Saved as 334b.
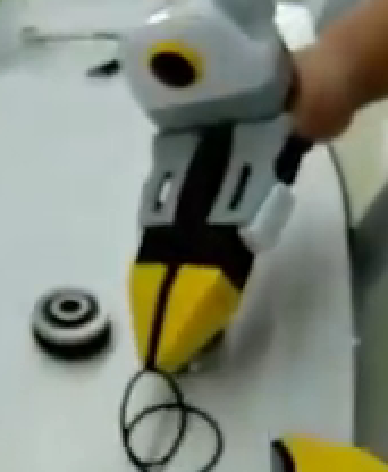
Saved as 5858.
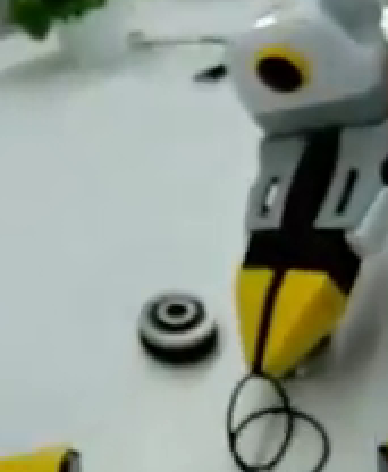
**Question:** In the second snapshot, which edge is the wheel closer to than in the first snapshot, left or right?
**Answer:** Right.

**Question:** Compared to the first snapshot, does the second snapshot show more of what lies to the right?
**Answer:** No.

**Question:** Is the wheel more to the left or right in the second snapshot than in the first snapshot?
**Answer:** Right.

